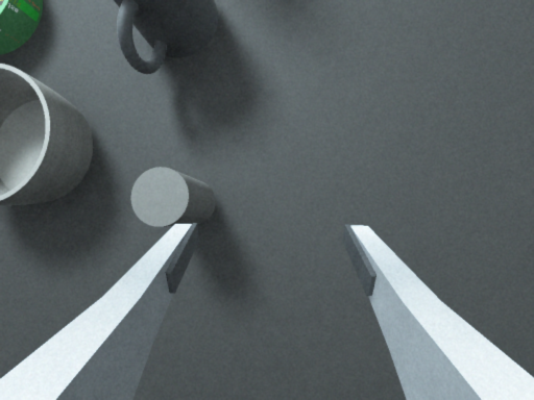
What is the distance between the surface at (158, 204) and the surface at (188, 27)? 15.3 centimeters
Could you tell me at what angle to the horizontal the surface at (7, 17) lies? 89 deg
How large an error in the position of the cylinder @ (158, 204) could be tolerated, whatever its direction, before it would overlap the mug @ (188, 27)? 8.7 centimeters
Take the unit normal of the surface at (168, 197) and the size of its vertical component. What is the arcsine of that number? 90 deg
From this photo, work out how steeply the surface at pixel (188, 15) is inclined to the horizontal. 90 deg
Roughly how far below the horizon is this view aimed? 84 deg
